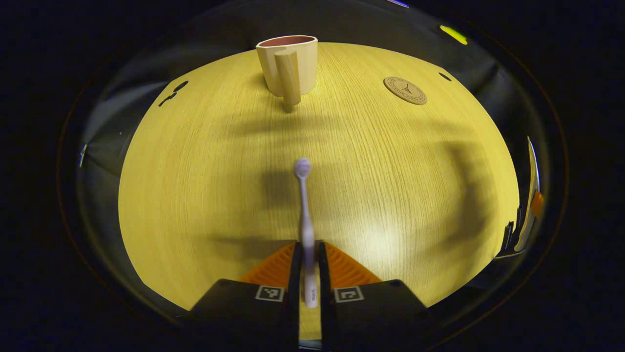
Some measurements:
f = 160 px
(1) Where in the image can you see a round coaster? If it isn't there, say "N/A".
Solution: (405, 90)
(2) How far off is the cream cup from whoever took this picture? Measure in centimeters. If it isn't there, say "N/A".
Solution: ~10.7 cm.
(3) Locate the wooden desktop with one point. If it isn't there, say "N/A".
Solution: (205, 196)
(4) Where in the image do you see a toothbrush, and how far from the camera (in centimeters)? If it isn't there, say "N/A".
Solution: (304, 215), 14.4 cm
